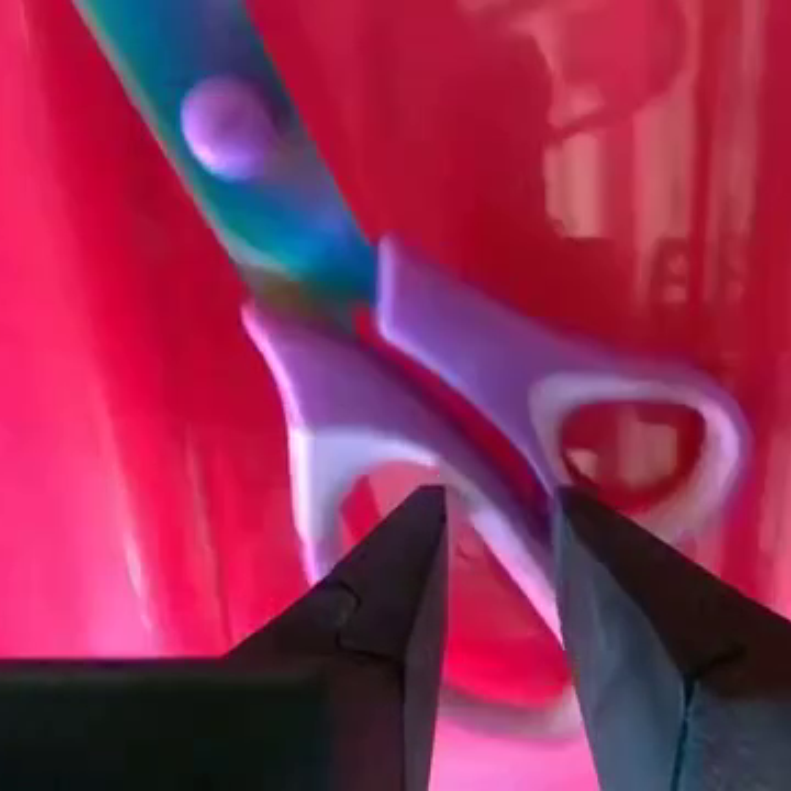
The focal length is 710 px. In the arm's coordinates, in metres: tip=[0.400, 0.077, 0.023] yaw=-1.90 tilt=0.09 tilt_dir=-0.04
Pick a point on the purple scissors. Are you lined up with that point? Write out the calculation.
Purple scissors: at (493, 475)
Where the gripper would land: (507, 503)
Offset right in the image ≈ -0.002 m
Offset up in the image ≈ 0.003 m
Image right, in the arm's axes = (cos(yaw), sin(yaw)) = (cos(-1.90), sin(-1.90)) = (-0.323, -0.946)
Image up, in the arm's axes = (-sin(yaw), cos(yaw)) = (0.946, -0.323)
Move = offset right × image right + offset up × image up = -0.002 × (-0.323, -0.946) + 0.003 × (0.946, -0.323) = (0.003, 0.001) m
Target = tip + move = (0.400, 0.077) + (0.003, 0.001) = (0.403, 0.078) m
Distance to move = √(0.003² + 0.001²) = 0.003 m
Lined up (within 0.02 m)? 0.003 < 0.02, so yes
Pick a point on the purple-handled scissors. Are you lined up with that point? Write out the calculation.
Purple-handled scissors: at (383, 304)
Where the gripper would land: (507, 503)
Offset right in the image ≈ -0.020 m
Offset up in the image ≈ 0.032 m
Image right, in the arm's axes = (cos(yaw), sin(yaw)) = (cos(-1.90), sin(-1.90)) = (-0.323, -0.946)
Image up, in the arm's axes = (-sin(yaw), cos(yaw)) = (0.946, -0.323)
Move = offset right × image right + offset up × image up = -0.020 × (-0.323, -0.946) + 0.032 × (0.946, -0.323) = (0.037, 0.009) m
Target = tip + move = (0.400, 0.077) + (0.037, 0.009) = (0.437, 0.086) m
Distance to move = √(0.037² + 0.009²) = 0.038 m
Lined up (within 0.02 m)? 0.038 ≥ 0.02, so no
